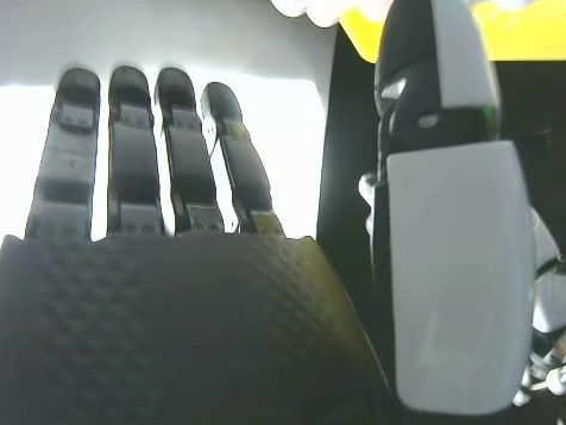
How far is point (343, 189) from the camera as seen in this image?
590 mm

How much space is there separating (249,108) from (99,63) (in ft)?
0.576

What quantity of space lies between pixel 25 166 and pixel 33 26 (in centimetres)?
11.9

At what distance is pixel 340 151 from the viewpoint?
0.573 m

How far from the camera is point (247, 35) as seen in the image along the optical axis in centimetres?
45.1

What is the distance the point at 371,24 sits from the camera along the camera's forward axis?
0.346m

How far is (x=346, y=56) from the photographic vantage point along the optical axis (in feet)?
1.806

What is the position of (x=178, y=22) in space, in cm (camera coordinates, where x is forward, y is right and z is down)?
(39.4, -11.1, -20.3)

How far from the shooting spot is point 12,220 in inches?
12.44

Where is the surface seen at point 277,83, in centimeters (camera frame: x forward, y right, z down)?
(48.3, -0.7, -16.4)

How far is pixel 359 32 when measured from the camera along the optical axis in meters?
0.355

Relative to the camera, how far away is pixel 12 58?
29.8 cm

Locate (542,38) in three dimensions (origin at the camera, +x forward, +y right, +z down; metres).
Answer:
(0.294, 0.205, -0.137)

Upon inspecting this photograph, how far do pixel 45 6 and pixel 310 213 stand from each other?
393 mm

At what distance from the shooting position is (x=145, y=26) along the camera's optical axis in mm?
371

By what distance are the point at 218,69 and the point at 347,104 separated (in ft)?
0.711
